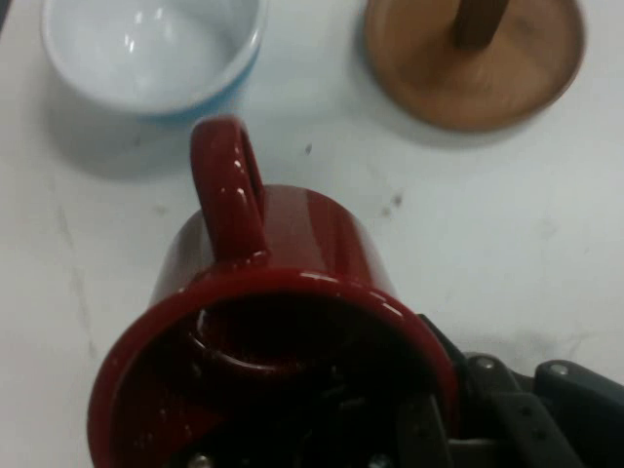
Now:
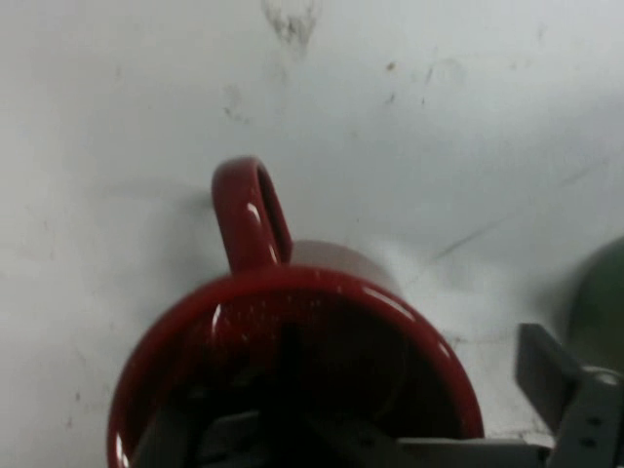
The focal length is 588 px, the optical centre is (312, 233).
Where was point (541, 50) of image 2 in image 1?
[460, 295]
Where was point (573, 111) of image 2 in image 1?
[482, 333]
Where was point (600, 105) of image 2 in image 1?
[498, 330]
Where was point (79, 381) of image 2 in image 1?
out of view
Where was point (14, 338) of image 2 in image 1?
out of view
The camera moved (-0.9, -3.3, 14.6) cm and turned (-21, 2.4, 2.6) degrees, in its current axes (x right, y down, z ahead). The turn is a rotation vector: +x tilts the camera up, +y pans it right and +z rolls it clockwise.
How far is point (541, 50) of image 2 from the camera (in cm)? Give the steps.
Same point in image 1: (460, 295)
Lens distortion: small
Without the rotation = (460, 295) rotated by (21, -2.4, -2.6) degrees = (436, 70)
Shift in x = 436 - 541 = -105 px
Pixels from centre = 436 - 312 = 124 px
Depth = (focal length × move right - pixels from centre × move ahead) / shift = (588 × (-0.9) - 124 × 14.6) / (-105) = (-529.2 - 1810.4) / (-105) = -2339.6 / (-105) = 22.3 cm
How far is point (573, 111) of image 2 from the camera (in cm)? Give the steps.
Same point in image 1: (482, 333)
Lens distortion: small
Without the rotation = (482, 333) rotated by (21, -2.4, -2.6) degrees = (456, 108)
Shift in x = 456 - 573 = -117 px
Pixels from centre = 456 - 312 = 144 px
Depth = (focal length × move right - pixels from centre × move ahead) / shift = (588 × (-0.9) - 144 × 14.6) / (-117) = (-529.2 - 2102.4) / (-117) = -2631.6 / (-117) = 22.5 cm
